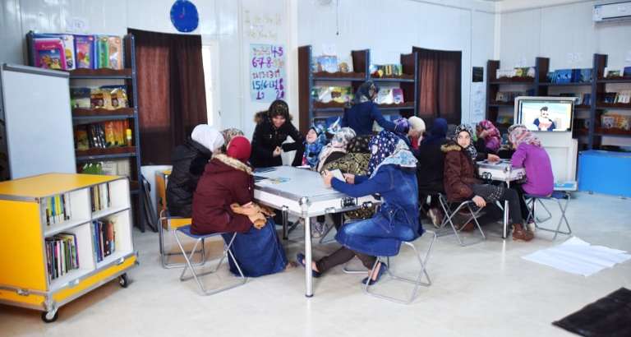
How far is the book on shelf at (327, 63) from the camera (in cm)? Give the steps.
Endpoints: (313, 63), (338, 63)
Physical size ≈ 32.1 cm
Apparent size = 338 - 313 = 25 px
Focal length ≈ 520 px
Depth = focal length * physical size / apparent size = 520 * 32.1 / 25 = 667.7 cm
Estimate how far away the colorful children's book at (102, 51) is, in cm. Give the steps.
Endpoints: (102, 35), (102, 68)
Physical size ≈ 33.5 cm
Apparent size = 68 - 35 = 33 px
Depth = focal length * physical size / apparent size = 520 * 33.5 / 33 = 527.9 cm
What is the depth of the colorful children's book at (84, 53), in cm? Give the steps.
Endpoints: (85, 34), (85, 68)
Physical size ≈ 33.8 cm
Apparent size = 68 - 34 = 34 px
Depth = focal length * physical size / apparent size = 520 * 33.8 / 34 = 516.9 cm
